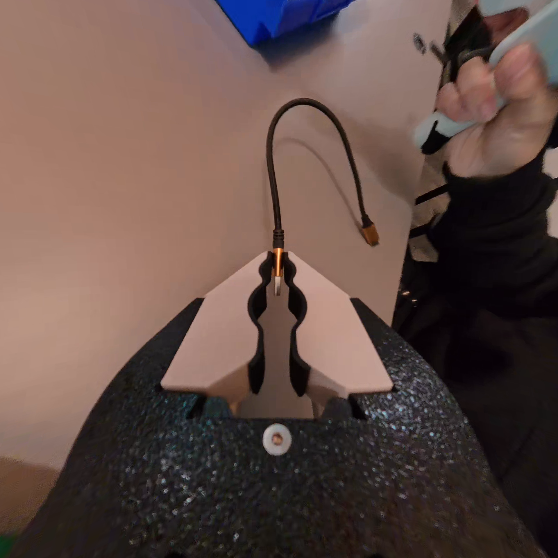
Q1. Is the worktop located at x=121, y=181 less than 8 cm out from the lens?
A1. nope

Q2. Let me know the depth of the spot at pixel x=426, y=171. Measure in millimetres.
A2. approximately 1774 mm

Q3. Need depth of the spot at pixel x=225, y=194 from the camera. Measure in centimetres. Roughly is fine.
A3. approximately 19 cm

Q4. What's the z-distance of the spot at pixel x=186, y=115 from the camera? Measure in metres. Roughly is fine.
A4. approximately 0.18 m

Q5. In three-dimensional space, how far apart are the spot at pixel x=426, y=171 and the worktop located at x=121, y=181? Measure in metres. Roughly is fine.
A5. approximately 2.17 m

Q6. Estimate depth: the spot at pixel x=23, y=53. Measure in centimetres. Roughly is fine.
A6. approximately 14 cm

